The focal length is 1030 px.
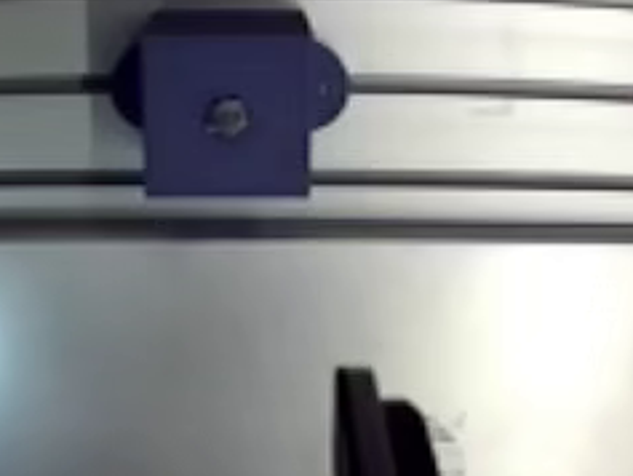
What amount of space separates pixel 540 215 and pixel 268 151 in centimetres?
17.4

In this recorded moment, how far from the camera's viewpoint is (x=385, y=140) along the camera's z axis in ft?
1.73

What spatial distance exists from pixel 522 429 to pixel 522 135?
6.83 inches

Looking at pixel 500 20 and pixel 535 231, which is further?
pixel 535 231

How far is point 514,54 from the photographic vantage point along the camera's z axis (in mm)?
515

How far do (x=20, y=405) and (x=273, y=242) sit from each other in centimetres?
17.4

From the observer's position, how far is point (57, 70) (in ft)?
1.65

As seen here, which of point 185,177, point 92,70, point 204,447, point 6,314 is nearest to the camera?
point 185,177

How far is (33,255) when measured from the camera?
527mm

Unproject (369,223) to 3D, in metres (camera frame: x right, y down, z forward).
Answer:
(0.028, -0.008, 0.544)

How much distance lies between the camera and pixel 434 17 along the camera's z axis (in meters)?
0.51

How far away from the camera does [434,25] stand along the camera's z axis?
0.51m

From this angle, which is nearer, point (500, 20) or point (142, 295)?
point (500, 20)

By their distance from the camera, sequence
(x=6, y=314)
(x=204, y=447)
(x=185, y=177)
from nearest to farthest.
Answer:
(x=185, y=177) → (x=6, y=314) → (x=204, y=447)

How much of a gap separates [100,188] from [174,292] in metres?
0.07

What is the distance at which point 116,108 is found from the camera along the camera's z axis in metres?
0.50

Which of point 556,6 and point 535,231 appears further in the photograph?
point 535,231

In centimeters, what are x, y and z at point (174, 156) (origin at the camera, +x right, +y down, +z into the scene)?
(-6.3, -3.6, 45.1)

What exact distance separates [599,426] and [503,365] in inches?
3.04

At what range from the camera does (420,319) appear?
555mm

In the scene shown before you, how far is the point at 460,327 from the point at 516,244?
5.6cm

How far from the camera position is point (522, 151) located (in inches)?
21.02

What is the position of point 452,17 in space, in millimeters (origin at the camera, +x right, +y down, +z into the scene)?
(69, -111, 506)
